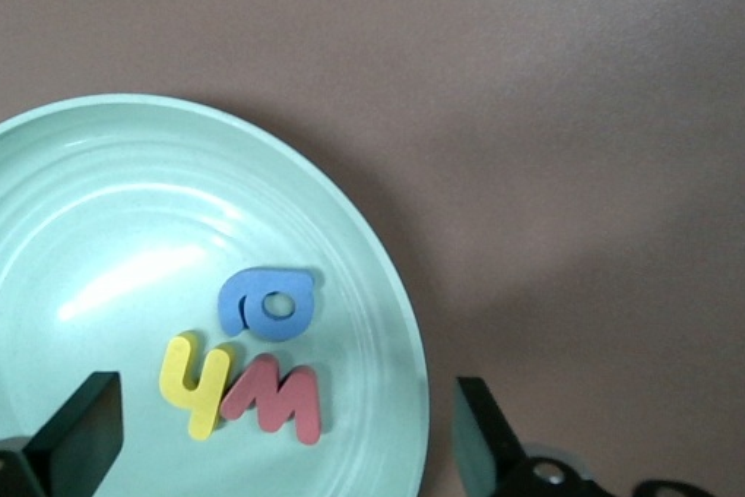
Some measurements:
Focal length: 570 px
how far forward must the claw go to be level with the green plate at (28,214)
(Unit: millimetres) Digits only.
50
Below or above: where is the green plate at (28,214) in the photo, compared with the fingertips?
above
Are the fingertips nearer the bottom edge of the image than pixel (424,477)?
no
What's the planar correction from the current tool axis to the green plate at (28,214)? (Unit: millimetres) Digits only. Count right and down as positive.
[-100, -49]
